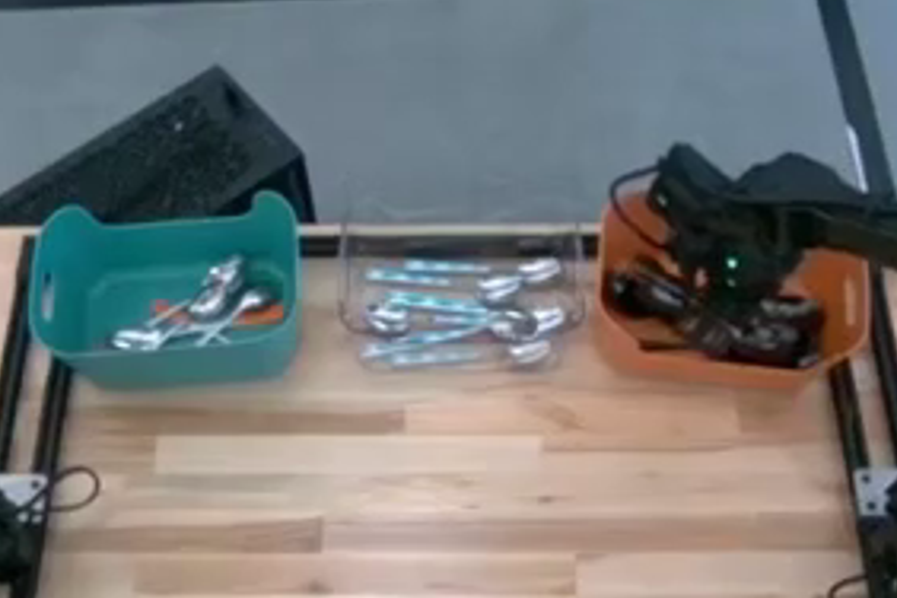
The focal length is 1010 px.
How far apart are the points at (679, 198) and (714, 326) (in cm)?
14.5
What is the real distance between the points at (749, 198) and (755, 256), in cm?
6.9
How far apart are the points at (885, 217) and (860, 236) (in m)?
0.022
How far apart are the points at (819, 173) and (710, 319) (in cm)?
20.9
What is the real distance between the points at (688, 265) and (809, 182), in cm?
19.0
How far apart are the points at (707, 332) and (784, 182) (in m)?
0.206
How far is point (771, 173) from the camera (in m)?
0.826
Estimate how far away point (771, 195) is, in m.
0.810
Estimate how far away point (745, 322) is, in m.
1.011
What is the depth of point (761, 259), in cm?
87.3
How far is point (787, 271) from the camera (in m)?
0.871
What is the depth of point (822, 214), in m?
0.788
